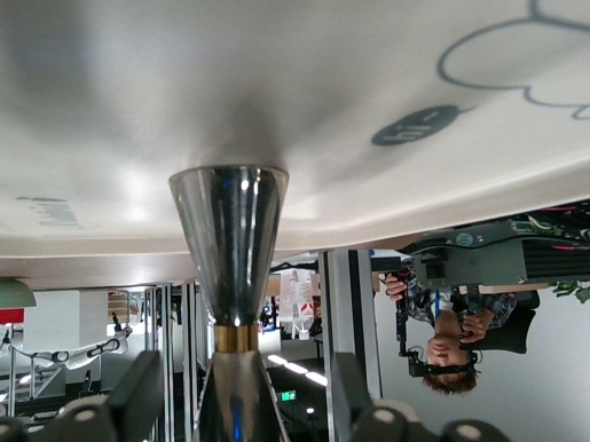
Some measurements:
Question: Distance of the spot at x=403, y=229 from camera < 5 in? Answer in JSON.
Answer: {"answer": false}

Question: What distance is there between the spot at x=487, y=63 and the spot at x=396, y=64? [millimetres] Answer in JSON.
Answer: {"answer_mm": 17}

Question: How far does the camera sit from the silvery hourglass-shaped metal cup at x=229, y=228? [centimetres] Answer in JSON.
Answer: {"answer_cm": 13.2}

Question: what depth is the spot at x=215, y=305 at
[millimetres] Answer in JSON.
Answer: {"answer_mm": 137}

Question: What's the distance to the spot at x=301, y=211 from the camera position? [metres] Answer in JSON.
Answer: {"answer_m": 0.227}

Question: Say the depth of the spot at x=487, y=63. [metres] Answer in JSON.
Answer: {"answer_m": 0.080}

